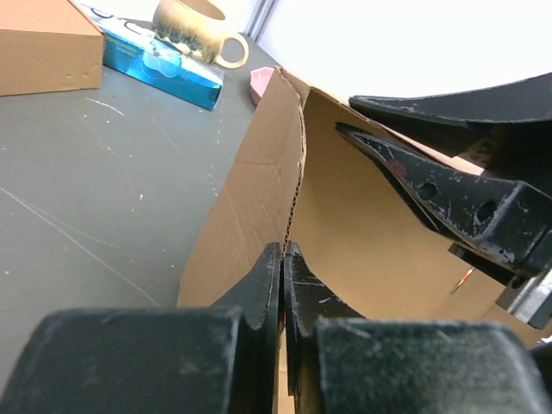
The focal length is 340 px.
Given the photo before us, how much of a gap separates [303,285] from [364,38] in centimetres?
68.2

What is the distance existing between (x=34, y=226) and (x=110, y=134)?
0.134 metres

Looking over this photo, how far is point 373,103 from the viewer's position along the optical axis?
0.167m

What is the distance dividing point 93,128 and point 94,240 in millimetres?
137

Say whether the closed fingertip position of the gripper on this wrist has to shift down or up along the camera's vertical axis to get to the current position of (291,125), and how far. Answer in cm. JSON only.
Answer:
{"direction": "up", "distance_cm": 5.5}

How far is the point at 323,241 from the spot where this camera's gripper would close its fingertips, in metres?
0.111

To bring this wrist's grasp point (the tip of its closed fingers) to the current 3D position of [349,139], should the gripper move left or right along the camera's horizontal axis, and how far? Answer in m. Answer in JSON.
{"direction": "right", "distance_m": 0.035}

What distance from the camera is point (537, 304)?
97 mm

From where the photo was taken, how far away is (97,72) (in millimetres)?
366

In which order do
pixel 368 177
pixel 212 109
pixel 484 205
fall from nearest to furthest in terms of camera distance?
pixel 484 205 → pixel 368 177 → pixel 212 109

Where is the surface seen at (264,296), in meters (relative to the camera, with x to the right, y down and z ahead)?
(-0.004, 0.023, 0.087)

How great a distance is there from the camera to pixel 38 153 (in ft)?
0.944

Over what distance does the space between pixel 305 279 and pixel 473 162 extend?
11.2 cm

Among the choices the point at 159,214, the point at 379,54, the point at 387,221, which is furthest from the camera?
the point at 379,54

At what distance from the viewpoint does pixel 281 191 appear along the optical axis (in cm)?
14.1

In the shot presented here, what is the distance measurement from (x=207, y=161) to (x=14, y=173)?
0.180 meters

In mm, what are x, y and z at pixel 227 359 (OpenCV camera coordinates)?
(-5, 15, 33)

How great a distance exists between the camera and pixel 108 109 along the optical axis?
0.367 metres

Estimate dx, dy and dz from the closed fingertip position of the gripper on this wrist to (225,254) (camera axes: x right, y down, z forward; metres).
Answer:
(-0.032, 0.007, 0.039)

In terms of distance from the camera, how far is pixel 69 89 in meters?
0.355

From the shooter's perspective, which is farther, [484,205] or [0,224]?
[0,224]

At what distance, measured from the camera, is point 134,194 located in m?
0.308

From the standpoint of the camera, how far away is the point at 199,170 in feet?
1.224

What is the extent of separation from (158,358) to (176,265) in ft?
0.862

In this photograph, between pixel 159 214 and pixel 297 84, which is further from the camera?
pixel 159 214

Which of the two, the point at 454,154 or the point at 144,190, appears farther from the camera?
the point at 144,190

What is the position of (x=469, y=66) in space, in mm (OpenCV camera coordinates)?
(321, -239, 565)
